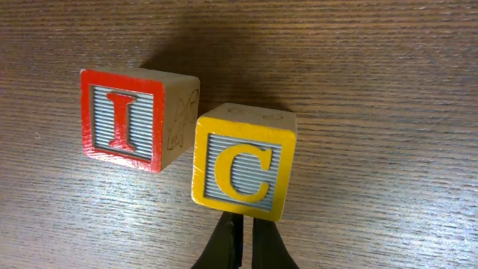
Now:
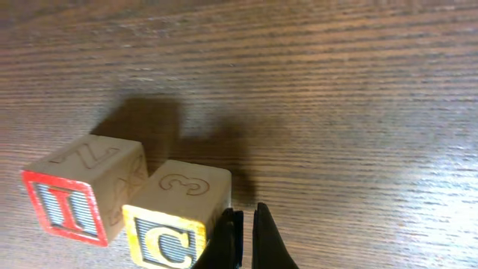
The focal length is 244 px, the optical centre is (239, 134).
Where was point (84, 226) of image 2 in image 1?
[136, 147]
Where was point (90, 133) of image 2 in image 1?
[141, 67]
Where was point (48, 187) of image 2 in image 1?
[108, 93]
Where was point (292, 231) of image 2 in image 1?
[349, 186]
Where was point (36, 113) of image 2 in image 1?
[84, 44]
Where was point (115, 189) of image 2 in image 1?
[176, 110]
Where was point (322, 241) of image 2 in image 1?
[381, 199]
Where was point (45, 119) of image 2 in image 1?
[92, 50]
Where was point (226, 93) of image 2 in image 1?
[306, 23]
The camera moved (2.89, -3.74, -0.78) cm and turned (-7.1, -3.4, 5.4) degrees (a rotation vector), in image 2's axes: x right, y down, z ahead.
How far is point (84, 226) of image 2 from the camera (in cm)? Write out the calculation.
In image 1: (136, 147)
Lens distortion: small
With the camera's turn undone = (136, 147) rotated by (7.1, 3.4, -5.4) degrees = (153, 126)
Parallax in y = 126 - 226 = -100 px
Pixels from centre = 126 - 134 = -8 px
Depth = (focal length · move down - pixels from centre · move ahead) / parallax = (244 · (-3.74) - (-8) · (-0.78)) / (-100) = (-912.56 - 6.24) / (-100) = -918.8 / (-100) = 9.2 cm
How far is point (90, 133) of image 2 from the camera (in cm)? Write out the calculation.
In image 1: (141, 67)
Lens distortion: small
With the camera's turn undone = (141, 67) rotated by (7.1, 3.4, -5.4) degrees = (147, 44)
Parallax in y = 44 - 133 = -89 px
Pixels from centre = 44 - 134 = -90 px
Depth = (focal length · move down - pixels from centre · move ahead) / parallax = (244 · (-3.74) - (-90) · (-0.78)) / (-89) = (-912.56 - 70.2) / (-89) = -982.76 / (-89) = 11.0 cm
